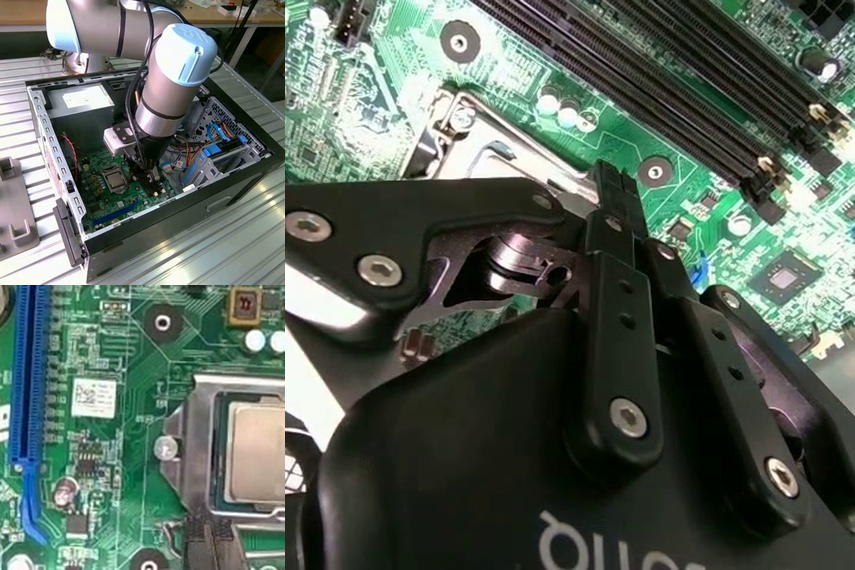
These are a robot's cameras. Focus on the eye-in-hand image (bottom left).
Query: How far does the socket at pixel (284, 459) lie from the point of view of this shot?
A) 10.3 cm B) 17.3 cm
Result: B
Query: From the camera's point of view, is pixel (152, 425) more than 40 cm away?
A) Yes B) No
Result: B
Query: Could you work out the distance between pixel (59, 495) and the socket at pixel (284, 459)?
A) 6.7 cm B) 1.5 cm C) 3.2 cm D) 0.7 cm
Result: A
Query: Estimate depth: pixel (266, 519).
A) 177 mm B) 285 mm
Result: A
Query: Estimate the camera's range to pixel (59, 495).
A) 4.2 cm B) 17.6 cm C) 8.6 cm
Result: B
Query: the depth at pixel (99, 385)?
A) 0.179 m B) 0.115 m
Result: A
